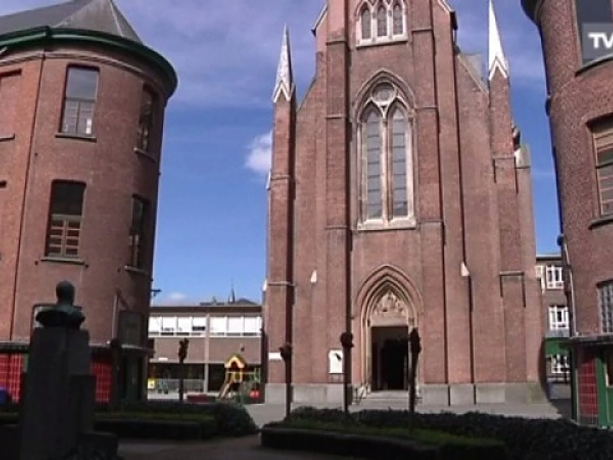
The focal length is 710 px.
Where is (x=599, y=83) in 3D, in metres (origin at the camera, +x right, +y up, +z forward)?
(7.79, 3.90, 18.51)

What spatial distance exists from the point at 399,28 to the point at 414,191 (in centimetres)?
844

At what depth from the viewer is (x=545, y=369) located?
3140 centimetres

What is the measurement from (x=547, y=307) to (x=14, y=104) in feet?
157

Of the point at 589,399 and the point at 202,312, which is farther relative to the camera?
the point at 202,312

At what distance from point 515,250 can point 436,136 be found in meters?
6.29

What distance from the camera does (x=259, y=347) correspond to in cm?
5376

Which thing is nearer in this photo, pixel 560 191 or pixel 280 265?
pixel 560 191

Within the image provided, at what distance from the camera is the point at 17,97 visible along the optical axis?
24.6 meters

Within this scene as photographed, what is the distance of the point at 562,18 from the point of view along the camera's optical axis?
66.2 feet

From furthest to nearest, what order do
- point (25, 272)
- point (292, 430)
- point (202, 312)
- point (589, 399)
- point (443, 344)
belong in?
point (202, 312), point (443, 344), point (25, 272), point (589, 399), point (292, 430)

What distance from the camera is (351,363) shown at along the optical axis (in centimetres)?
3150

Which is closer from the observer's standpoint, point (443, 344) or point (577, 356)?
point (577, 356)

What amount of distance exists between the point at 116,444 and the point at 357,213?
2504 centimetres

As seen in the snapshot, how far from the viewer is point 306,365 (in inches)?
1246

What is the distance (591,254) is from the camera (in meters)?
18.2

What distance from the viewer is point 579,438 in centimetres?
811

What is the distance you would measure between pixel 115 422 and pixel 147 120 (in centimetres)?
1382

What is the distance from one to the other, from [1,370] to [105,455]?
15495 millimetres

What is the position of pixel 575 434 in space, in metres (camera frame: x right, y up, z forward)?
(3.21, -2.44, 8.32)

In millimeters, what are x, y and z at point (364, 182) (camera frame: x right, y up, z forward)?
(2741, 2232, 33507)

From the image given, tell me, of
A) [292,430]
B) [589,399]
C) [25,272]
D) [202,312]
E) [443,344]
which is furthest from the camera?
[202,312]

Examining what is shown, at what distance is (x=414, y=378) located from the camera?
12.3 m
